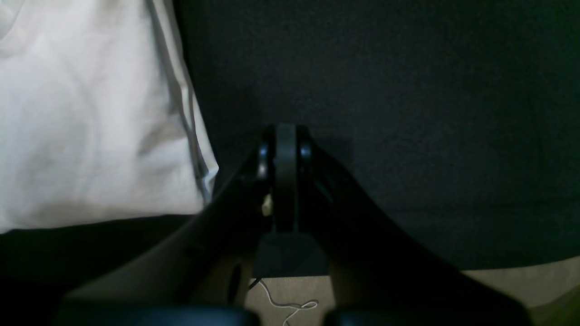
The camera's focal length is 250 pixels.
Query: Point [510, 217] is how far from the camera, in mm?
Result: It's roughly 181 mm from the lens.
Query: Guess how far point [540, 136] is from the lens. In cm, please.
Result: 16.3 cm, roughly.
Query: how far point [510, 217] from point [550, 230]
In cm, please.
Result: It's about 3.4 cm.
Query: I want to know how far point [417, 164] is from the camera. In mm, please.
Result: Its depth is about 175 mm.
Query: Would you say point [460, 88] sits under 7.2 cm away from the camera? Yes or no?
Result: No.
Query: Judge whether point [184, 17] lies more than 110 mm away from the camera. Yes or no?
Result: Yes.
